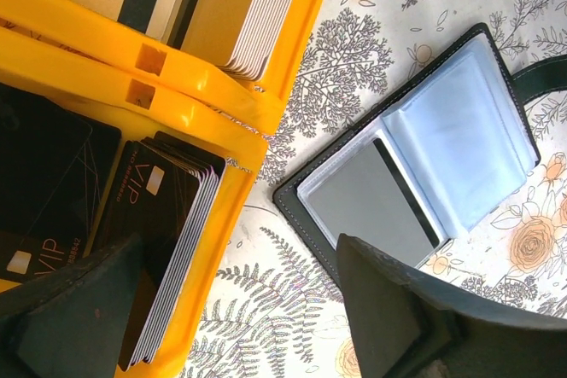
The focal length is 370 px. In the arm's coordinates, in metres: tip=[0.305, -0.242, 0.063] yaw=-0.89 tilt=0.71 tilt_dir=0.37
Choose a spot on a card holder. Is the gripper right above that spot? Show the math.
Card holder: at (445, 134)
Going straight down, the gripper lands at: (236, 238)
Gap right in the picture ~ 0.129 m
Gap up in the picture ~ 0.042 m
Picture right, in the arm's axes = (cos(yaw), sin(yaw)) = (cos(-0.89), sin(-0.89)) = (0.629, -0.777)
Picture up, in the arm's axes = (-sin(yaw), cos(yaw)) = (0.777, 0.629)
Move = gap right * picture right + gap up * picture up = 0.129 * (0.629, -0.777) + 0.042 * (0.777, 0.629) = (0.114, -0.074) m
New position = tip + move = (0.305, -0.242) + (0.114, -0.074) = (0.419, -0.316) m
Length of the move = sqrt(0.114**2 + (-0.074)**2) = 0.136 m
Lined up (within 0.02 m)? 0.136 >= 0.02, so no
